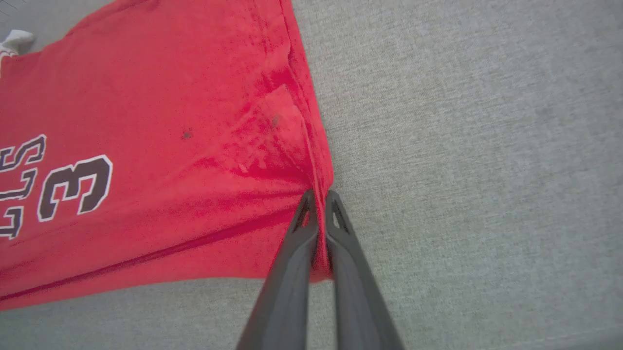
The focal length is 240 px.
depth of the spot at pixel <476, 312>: 11.0 cm
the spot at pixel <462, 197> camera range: 11.5 cm
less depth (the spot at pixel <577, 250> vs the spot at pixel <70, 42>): The spot at pixel <577, 250>
